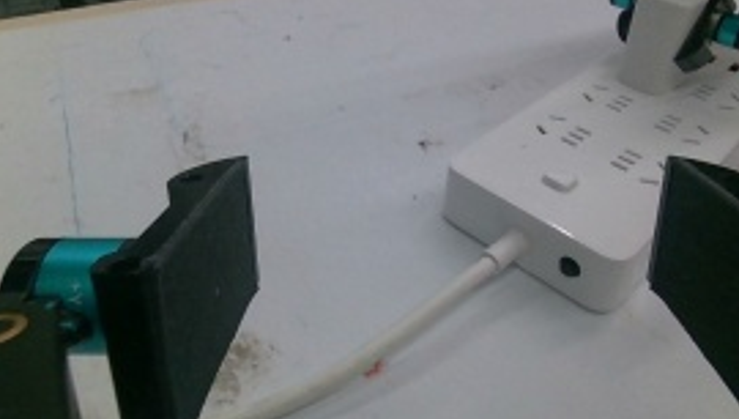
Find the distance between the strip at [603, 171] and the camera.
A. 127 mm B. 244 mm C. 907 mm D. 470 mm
B. 244 mm
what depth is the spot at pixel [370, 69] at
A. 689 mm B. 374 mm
B. 374 mm
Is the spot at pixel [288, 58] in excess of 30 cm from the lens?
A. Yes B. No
A. Yes
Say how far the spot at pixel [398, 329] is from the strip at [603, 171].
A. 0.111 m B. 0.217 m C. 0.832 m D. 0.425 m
A. 0.111 m
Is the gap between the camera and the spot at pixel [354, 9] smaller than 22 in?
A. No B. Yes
B. Yes
